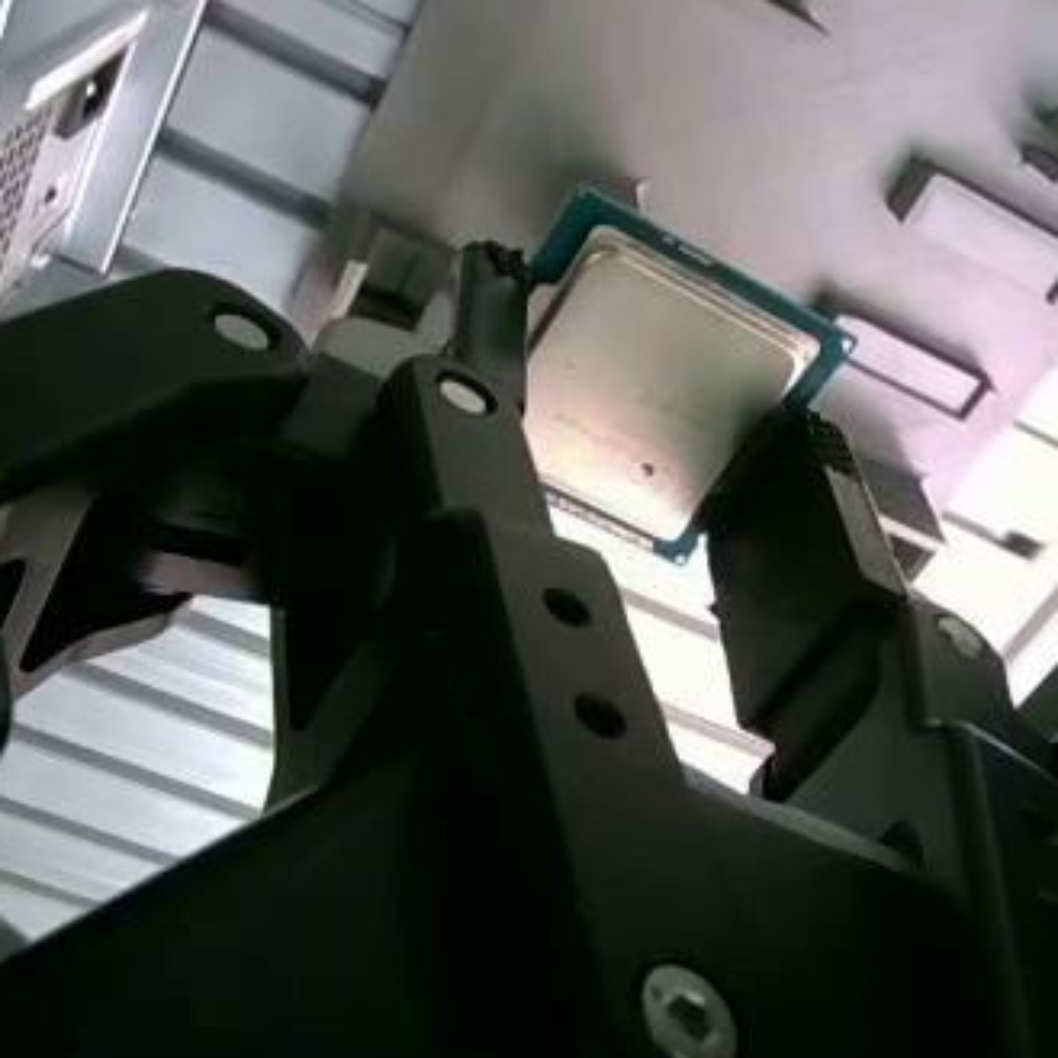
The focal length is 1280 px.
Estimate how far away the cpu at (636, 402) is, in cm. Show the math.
Physical span ≈ 3.4 cm
Edges: (578, 506), (717, 260)
Apparent span = √((717 − 578)² + (506 − 260)²) = 283 px
Depth = focal length × physical span ÷ apparent span = 1280 × 3.4 ÷ 283 = 15.4 cm
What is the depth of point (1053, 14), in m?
0.342
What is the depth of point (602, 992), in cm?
6.2
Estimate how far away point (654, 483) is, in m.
0.154
